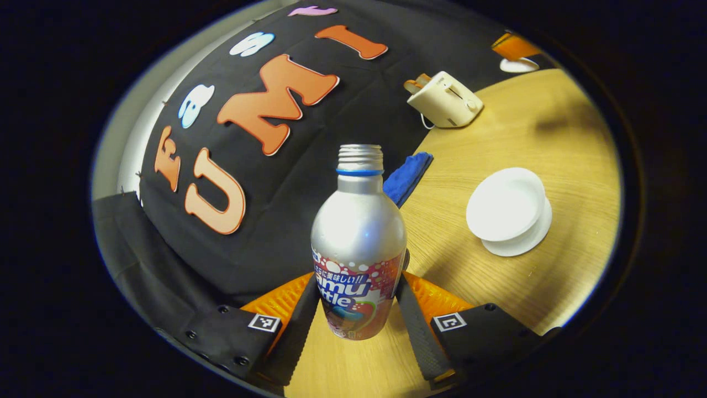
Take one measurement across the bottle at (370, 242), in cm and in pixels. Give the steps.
True size ≈ 5.6 cm
Opposite edges: (311, 242), (406, 242)
Apparent size = 406 − 311 = 95 px
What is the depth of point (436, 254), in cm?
20.0
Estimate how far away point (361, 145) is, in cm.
9.4
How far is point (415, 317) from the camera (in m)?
0.075
